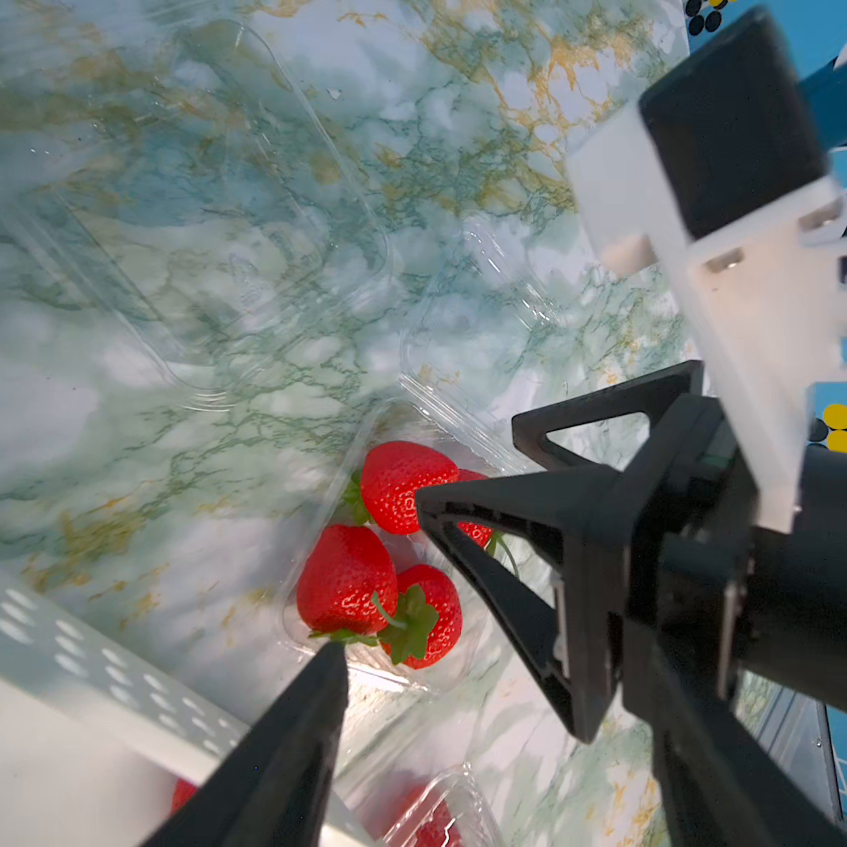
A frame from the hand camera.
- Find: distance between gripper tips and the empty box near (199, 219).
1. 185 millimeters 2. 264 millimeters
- 1. 185 millimeters
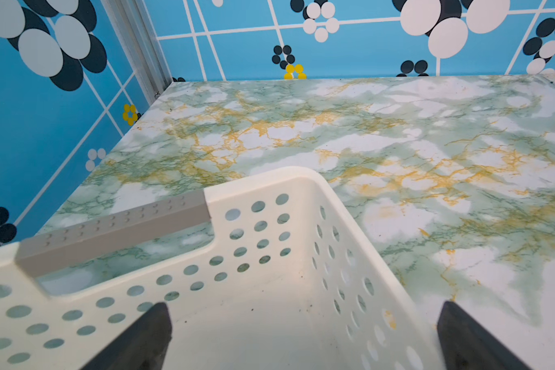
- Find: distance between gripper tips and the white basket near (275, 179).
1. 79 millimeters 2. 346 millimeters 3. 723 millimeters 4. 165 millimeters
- 1. 79 millimeters
